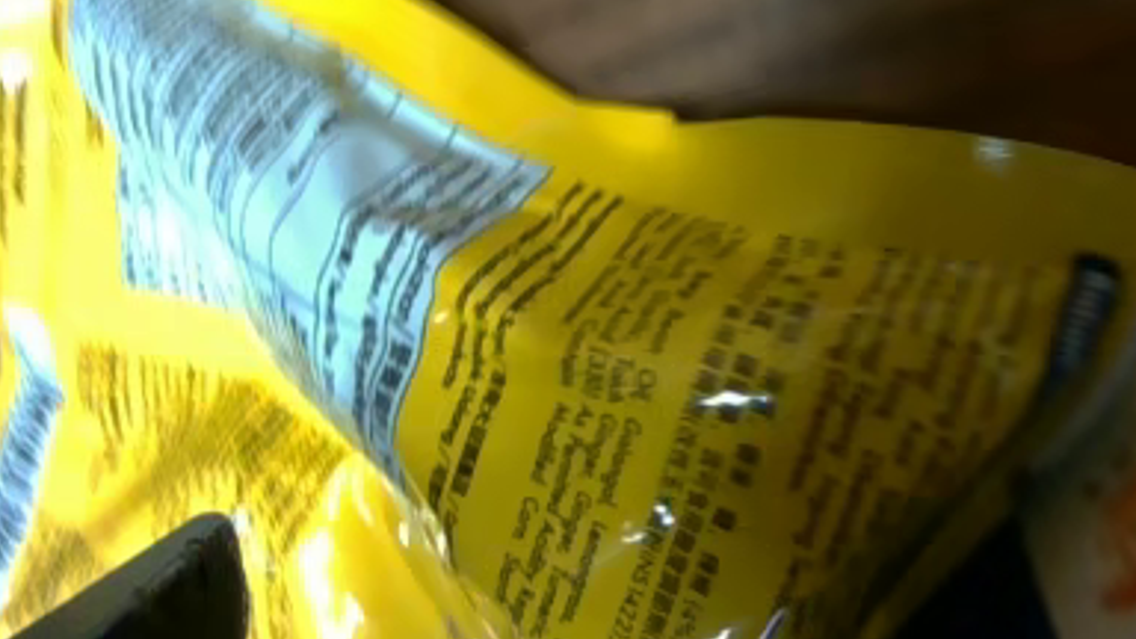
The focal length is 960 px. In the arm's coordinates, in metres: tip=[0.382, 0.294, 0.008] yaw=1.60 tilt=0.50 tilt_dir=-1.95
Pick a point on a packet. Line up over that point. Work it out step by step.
Packet: at (613, 377)
Going straight down, the gripper lands at: (566, 572)
Error right in the image: about 0.008 m
Error up in the image: about 0.024 m
Image right, in the arm's axes = (cos(yaw), sin(yaw)) = (cos(1.60), sin(1.60)) = (-0.029, 1.000)
Image up, in the arm's axes = (-sin(yaw), cos(yaw)) = (-1.000, -0.029)
Move = error right * image right + error up * image up = 0.008 * (-0.029, 1.000) + 0.024 * (-1.000, -0.029) = (-0.024, 0.007) m
Goal = tip + move = (0.382, 0.294) + (-0.024, 0.007) = (0.358, 0.301) m
Length of the move = sqrt((-0.024)^2 + 0.007^2) = 0.025 m
Lined up to begin with (within 0.02 m)? 0.025 >= 0.02, so no
